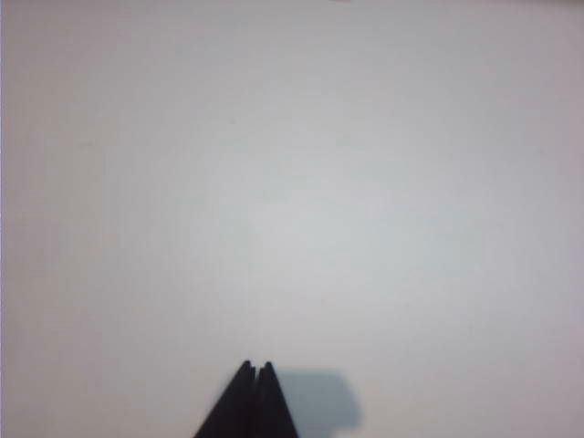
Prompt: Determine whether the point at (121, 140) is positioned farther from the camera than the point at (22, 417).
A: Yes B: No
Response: A: Yes

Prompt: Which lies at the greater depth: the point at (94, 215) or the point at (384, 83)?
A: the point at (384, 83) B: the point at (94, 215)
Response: A: the point at (384, 83)

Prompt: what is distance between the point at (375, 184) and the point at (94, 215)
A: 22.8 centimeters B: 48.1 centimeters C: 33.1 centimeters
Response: A: 22.8 centimeters

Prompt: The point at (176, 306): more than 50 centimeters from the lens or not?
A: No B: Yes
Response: A: No

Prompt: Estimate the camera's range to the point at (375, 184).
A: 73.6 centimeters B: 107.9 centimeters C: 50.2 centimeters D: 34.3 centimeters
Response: D: 34.3 centimeters

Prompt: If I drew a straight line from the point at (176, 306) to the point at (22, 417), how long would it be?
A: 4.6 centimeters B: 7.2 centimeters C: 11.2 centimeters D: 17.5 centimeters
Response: C: 11.2 centimeters

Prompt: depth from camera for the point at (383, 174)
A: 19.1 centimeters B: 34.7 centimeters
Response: B: 34.7 centimeters

